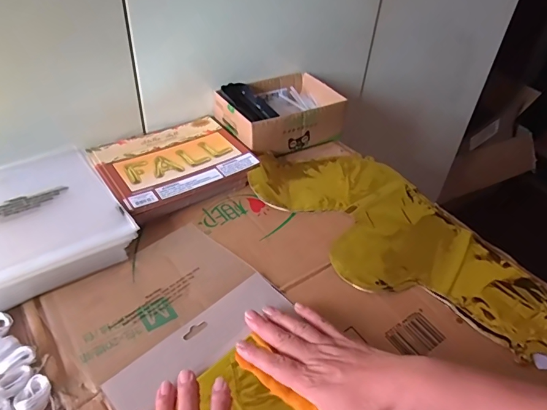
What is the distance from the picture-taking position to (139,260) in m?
0.507

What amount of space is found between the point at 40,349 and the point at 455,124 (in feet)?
3.952

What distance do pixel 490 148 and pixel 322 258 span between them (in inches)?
61.76

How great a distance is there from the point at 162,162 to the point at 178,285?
0.207 metres

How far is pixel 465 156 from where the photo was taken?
1.804 m

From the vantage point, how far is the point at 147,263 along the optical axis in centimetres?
50.3

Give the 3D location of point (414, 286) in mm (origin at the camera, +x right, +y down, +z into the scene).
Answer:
(164, 94, 496)

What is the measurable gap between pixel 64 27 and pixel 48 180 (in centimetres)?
28.2

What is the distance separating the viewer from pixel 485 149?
5.878ft

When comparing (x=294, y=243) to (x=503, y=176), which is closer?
(x=294, y=243)

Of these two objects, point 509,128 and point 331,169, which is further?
point 509,128

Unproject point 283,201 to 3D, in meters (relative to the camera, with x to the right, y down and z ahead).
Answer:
(0.013, -0.006, 0.595)

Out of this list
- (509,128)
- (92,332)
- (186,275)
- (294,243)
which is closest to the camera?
(92,332)

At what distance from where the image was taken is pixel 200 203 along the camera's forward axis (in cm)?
57.9

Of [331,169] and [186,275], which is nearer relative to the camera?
[186,275]

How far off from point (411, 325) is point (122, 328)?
0.304m

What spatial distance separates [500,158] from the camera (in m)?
1.834

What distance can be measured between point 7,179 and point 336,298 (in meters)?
0.453

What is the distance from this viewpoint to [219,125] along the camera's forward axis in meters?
0.698

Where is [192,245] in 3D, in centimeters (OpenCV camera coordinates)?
(-9.9, 5.0, 52.6)

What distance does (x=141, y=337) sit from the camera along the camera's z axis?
427 millimetres

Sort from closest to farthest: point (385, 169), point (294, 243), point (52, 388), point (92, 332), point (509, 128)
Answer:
point (52, 388) < point (92, 332) < point (294, 243) < point (385, 169) < point (509, 128)

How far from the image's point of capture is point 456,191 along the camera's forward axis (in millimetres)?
1885
